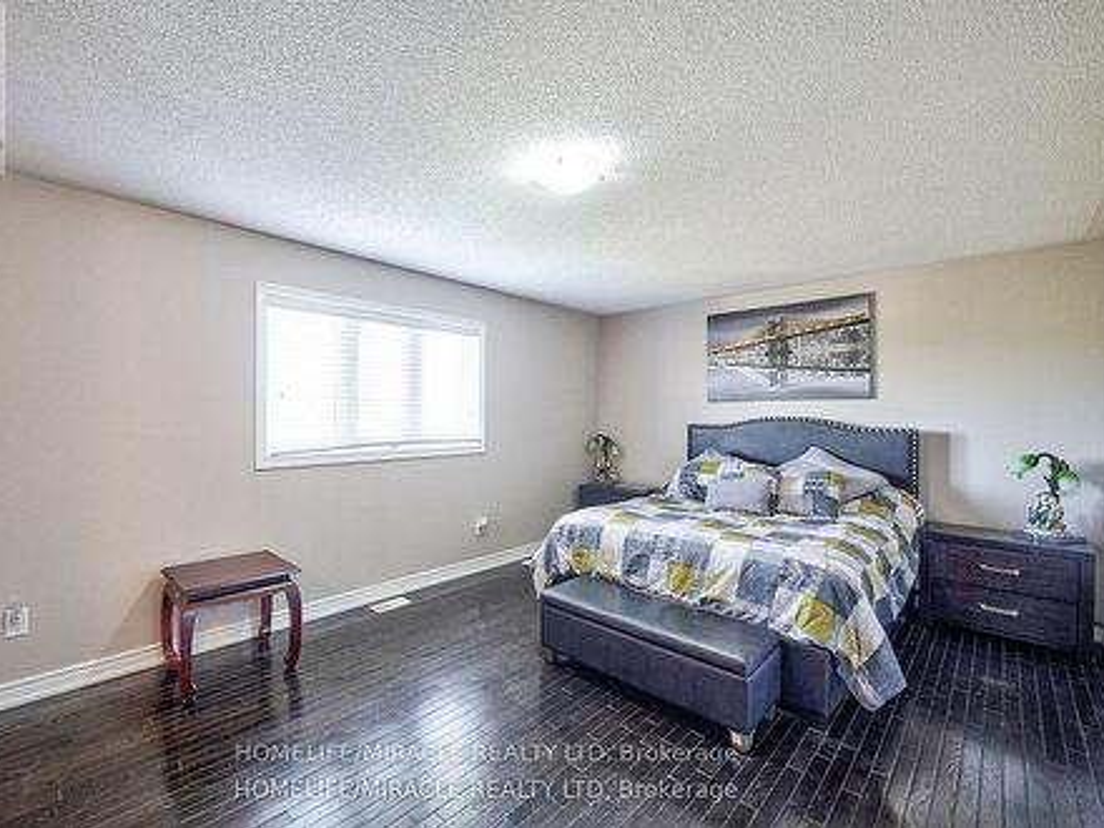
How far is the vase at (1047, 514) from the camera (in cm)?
310.4
